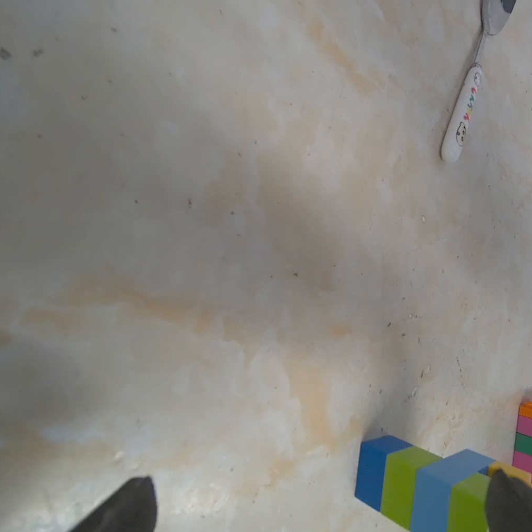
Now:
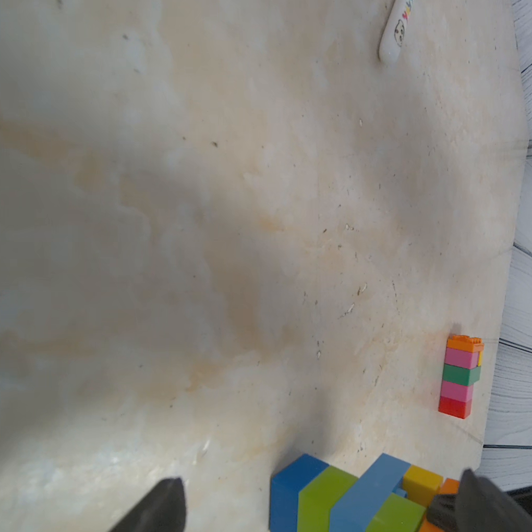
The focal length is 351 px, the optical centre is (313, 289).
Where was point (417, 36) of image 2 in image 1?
[479, 124]
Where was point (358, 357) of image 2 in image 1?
[422, 437]
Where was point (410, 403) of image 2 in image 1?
hidden
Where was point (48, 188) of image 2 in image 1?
[176, 339]
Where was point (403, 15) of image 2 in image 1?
[465, 116]
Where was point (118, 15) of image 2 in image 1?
[228, 199]
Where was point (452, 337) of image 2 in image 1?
[525, 404]
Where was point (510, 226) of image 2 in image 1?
out of view
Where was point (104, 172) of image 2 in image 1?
[213, 318]
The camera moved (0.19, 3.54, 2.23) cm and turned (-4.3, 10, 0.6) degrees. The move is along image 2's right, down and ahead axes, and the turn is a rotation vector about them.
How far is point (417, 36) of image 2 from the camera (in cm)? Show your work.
Match in image 1: (479, 124)
Lens distortion: small, but non-square pixels can throw off triangulation
Estimated depth ≈ 27.6 cm
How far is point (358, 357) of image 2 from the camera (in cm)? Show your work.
Match in image 1: (422, 437)
Lens distortion: small, but non-square pixels can throw off triangulation
Estimated depth ≈ 25.7 cm
